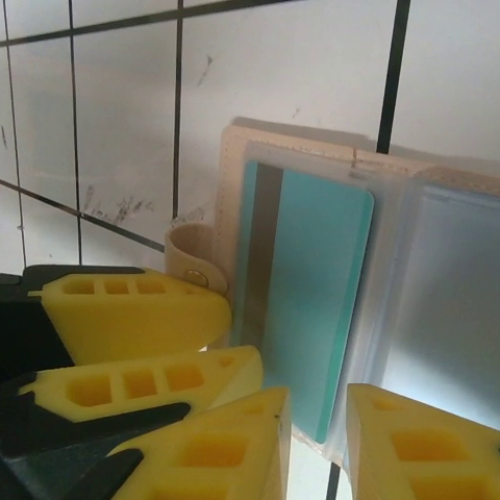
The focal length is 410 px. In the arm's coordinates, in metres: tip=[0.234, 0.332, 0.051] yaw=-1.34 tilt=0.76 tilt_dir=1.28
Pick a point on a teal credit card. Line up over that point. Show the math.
Teal credit card: at (310, 281)
Spot straight below the gripper: (386, 365)
Error right in the image ≈ -0.027 m
Error up in the image ≈ 0.021 m
Image right, in the arm's axes = (cos(yaw), sin(yaw)) = (cos(-1.34), sin(-1.34)) = (0.229, -0.973)
Image up, in the arm's axes = (-sin(yaw), cos(yaw)) = (0.973, 0.229)
Move = error right × image right + error up × image up = -0.027 × (0.229, -0.973) + 0.021 × (0.973, 0.229) = (0.014, 0.031) m
New position = tip + move = (0.234, 0.332) + (0.014, 0.031) = (0.248, 0.363) m
Length of the move = √(0.014² + 0.031²) = 0.034 m
Already lined up (within 0.02 m)? 0.034 ≥ 0.02, so no
